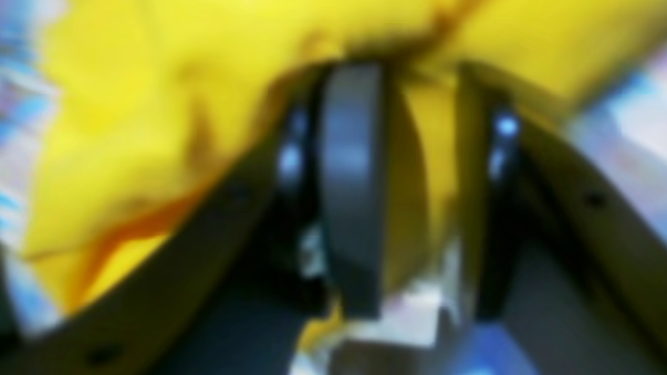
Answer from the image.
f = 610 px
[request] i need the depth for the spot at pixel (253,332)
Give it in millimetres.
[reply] 82 millimetres.
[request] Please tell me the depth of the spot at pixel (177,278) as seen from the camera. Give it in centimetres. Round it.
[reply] 7 centimetres.
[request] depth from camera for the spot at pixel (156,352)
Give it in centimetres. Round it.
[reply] 6 centimetres.
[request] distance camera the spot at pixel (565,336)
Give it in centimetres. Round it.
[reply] 8 centimetres.
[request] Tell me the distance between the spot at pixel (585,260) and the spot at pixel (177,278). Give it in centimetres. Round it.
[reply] 5 centimetres.
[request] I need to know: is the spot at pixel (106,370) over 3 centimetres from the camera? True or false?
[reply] True.
